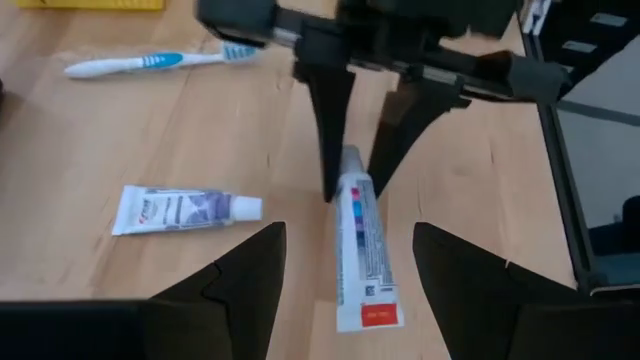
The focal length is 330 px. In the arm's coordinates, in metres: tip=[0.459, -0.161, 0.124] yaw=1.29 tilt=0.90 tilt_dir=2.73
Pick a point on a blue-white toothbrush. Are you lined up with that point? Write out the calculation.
Blue-white toothbrush: pixel (151, 62)
Where the gripper would land if lowered vertically: (310, 305)
Error right in the picture ≈ -0.141 m
Error up in the picture ≈ 0.187 m
Picture right, in the arm's axes = (cos(yaw), sin(yaw)) = (cos(1.29), sin(1.29)) = (0.277, 0.961)
Picture up, in the arm's axes = (-sin(yaw), cos(yaw)) = (-0.961, 0.277)
Move = error right × picture right + error up × picture up = -0.141 × (0.277, 0.961) + 0.187 × (-0.961, 0.277) = (-0.219, -0.084) m
Goal = tip + move = (0.459, -0.161) + (-0.219, -0.084) = (0.240, -0.245) m
Distance to move = √((-0.219)² + (-0.084)²) = 0.235 m
Lined up (within 0.02 m)? 0.235 ≥ 0.02, so no
